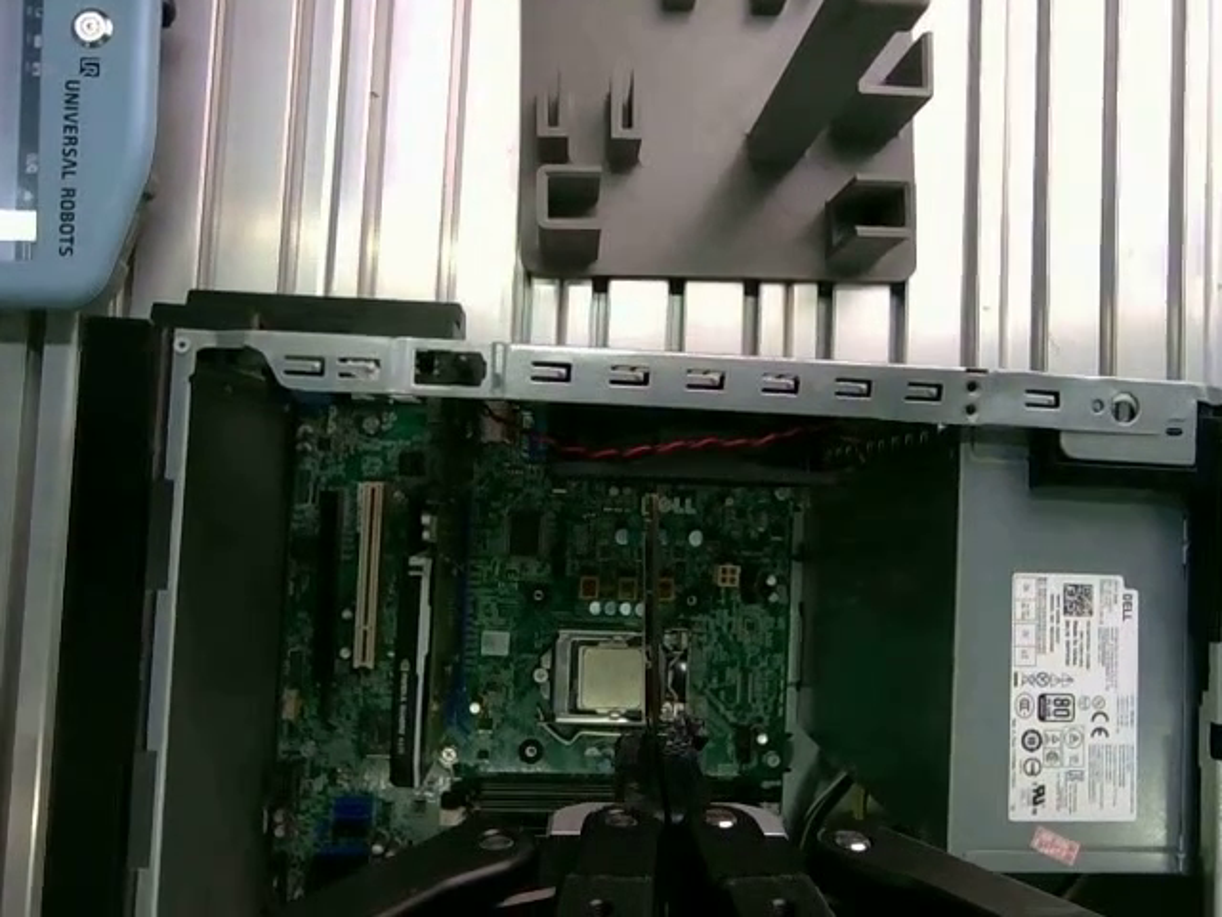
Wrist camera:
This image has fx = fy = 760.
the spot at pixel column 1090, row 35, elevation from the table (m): 0.00
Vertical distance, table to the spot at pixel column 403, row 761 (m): 0.09
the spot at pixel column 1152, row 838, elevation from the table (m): 0.16
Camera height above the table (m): 0.39
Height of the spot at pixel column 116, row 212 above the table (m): 0.04
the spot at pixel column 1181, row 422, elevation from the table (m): 0.17
